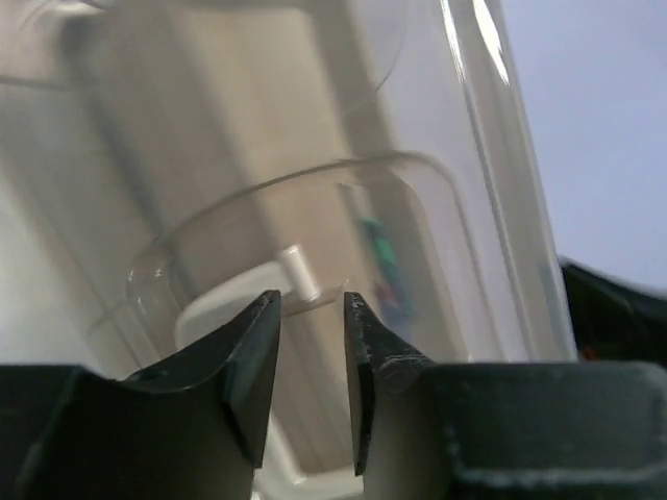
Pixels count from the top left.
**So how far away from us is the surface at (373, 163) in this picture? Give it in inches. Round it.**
8in.

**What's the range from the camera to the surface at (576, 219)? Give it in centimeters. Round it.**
66cm.

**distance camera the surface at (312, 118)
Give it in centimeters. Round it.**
18cm.

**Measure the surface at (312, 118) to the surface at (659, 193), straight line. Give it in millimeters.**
644mm.

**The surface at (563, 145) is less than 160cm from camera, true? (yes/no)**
Yes.

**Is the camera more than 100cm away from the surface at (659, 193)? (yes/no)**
No.

